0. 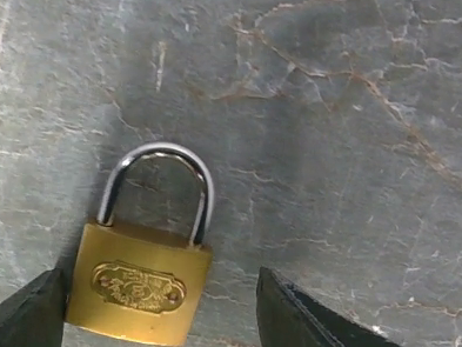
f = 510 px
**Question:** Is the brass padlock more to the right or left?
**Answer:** left

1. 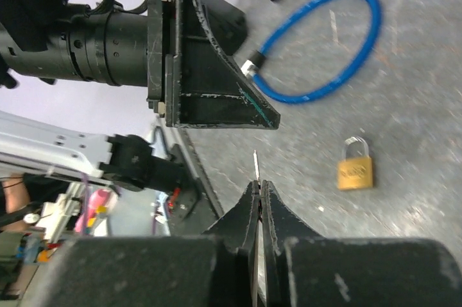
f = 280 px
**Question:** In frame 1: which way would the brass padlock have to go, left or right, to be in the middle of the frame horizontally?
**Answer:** left

